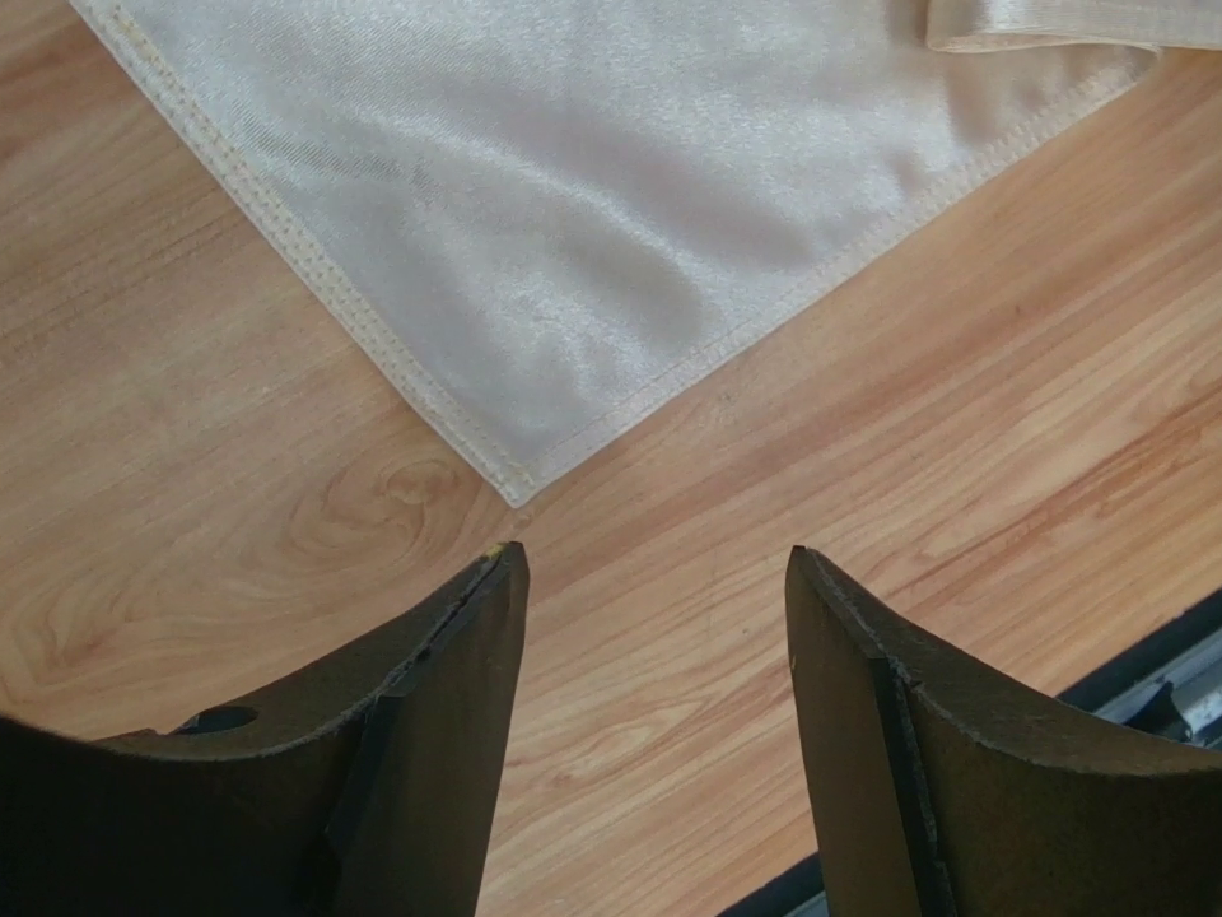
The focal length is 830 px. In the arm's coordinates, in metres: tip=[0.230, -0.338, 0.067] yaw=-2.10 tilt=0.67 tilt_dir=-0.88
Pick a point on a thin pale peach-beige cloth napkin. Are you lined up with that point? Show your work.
Thin pale peach-beige cloth napkin: at (565, 186)
Going straight down, the gripper lands at: (596, 488)
Error right in the picture ≈ -0.007 m
Error up in the picture ≈ 0.069 m
Picture right, in the arm's axes = (cos(yaw), sin(yaw)) = (cos(-2.10), sin(-2.10)) = (-0.505, -0.863)
Picture up, in the arm's axes = (-sin(yaw), cos(yaw)) = (0.863, -0.505)
Move = error right × picture right + error up × picture up = -0.007 × (-0.505, -0.863) + 0.069 × (0.863, -0.505) = (0.063, -0.029) m
Target = tip + move = (0.230, -0.338) + (0.063, -0.029) = (0.293, -0.367) m
Distance to move = √(0.063² + (-0.029)²) = 0.069 m
Lined up (within 0.02 m)? 0.069 ≥ 0.02, so no
